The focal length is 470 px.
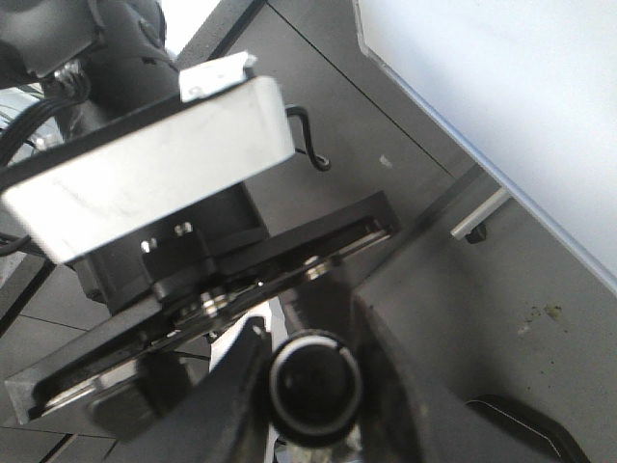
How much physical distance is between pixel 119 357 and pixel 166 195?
0.314ft

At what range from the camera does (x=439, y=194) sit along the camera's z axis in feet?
3.822

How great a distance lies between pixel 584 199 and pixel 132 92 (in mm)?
346

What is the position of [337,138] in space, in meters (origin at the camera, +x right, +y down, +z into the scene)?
(0.066, -0.165, 0.957)

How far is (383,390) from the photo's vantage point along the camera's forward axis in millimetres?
82

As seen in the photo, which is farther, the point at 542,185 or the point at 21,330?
the point at 21,330

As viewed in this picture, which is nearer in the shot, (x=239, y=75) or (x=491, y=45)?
(x=239, y=75)

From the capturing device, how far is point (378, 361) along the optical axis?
88mm

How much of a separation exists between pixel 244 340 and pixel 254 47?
0.765 m

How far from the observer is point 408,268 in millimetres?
1259

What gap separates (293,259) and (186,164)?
0.262 feet

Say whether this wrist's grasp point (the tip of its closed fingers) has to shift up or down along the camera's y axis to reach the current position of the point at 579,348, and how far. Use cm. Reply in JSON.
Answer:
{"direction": "down", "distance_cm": 22.0}

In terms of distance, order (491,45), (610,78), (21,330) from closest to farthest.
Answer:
(610,78), (491,45), (21,330)

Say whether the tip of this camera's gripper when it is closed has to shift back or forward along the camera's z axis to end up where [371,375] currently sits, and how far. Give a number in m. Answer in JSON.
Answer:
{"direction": "back", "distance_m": 0.026}

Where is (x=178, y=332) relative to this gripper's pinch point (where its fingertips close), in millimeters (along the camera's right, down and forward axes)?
(-49, 9, 59)

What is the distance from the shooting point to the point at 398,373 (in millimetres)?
83

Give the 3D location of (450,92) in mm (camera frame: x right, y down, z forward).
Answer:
(157, -139, 516)

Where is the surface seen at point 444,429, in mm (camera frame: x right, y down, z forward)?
(19, 29, 67)

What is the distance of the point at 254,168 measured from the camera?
12.2 centimetres

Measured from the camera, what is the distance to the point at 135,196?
115 millimetres

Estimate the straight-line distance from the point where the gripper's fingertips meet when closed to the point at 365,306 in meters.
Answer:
0.016

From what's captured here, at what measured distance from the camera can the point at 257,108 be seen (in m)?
0.119

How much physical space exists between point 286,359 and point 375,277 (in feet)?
4.094

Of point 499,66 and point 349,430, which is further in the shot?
point 499,66

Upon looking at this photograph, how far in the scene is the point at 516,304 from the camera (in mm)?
1051

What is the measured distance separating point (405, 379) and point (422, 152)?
3.333 feet

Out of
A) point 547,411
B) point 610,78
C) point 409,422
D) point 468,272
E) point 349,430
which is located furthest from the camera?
point 468,272
